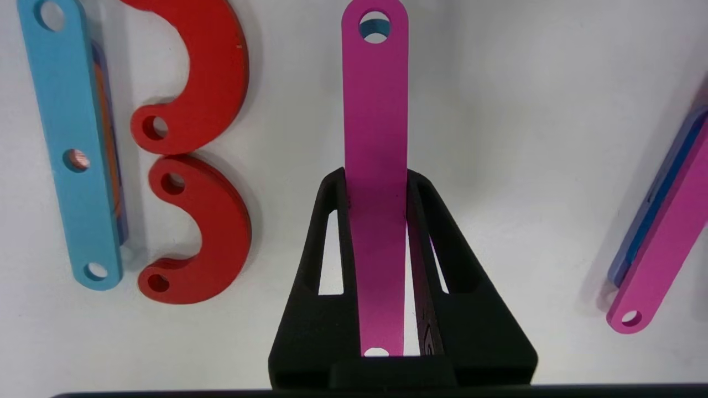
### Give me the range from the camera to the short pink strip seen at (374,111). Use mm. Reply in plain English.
The z-distance from the camera to the short pink strip seen at (374,111) is 107 millimeters.

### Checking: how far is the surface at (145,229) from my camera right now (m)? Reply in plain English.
The surface at (145,229) lies at roughly 0.161 meters from the camera.

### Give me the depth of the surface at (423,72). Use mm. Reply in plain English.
In camera coordinates, the surface at (423,72) has a depth of 139 millimeters.

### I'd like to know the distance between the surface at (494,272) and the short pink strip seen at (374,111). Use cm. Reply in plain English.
The vector from the surface at (494,272) to the short pink strip seen at (374,111) has a length of 11.0 centimeters.

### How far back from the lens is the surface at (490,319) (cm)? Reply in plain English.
The surface at (490,319) appears at a camera distance of 7.3 centimeters.

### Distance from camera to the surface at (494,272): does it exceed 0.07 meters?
Yes.

